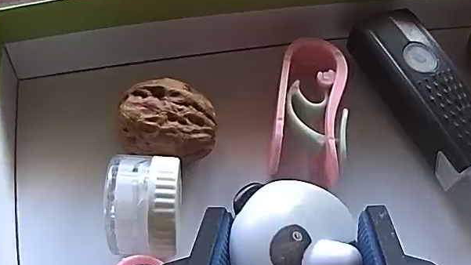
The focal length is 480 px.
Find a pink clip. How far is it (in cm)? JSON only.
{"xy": [313, 65], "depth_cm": 15.8}
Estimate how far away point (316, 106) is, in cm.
15.2
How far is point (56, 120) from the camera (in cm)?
14.8
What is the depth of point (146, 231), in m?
0.109
